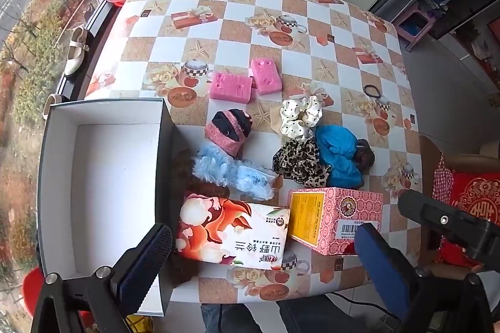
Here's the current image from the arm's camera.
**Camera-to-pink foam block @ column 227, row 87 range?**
13.7 inches

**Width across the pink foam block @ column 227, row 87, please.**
2.7 inches

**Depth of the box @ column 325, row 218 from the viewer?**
9.2 inches

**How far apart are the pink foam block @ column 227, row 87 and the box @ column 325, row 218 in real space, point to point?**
10.2 inches

